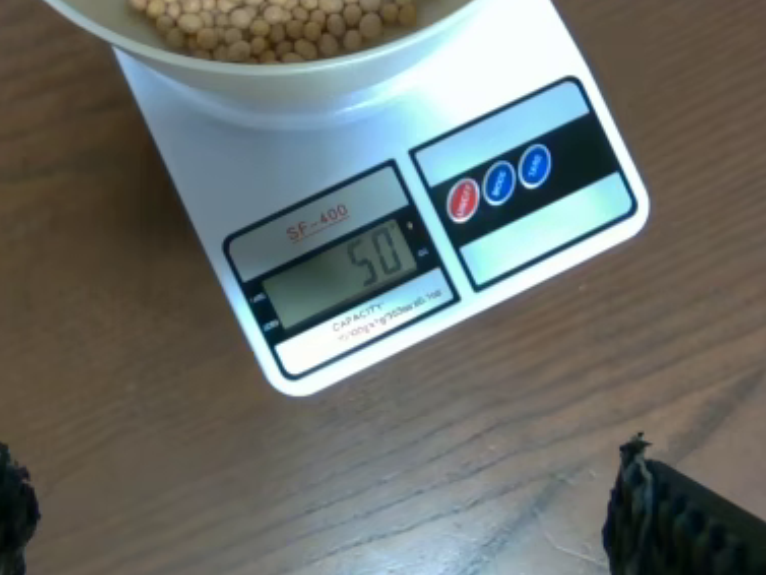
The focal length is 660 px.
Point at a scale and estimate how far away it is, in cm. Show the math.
Location: (397, 202)
Edge pixels: (198, 231), (579, 54)
Size in pixels = √((579 − 198)² + (231 − 54)²) = 420 px
Physical size ≈ 15.1 cm
Depth = focal length × physical size / size in pixels = 660 × 15.1 / 420 = 23.7 cm
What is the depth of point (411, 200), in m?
0.233
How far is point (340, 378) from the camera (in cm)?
23.0
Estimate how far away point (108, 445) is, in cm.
24.3
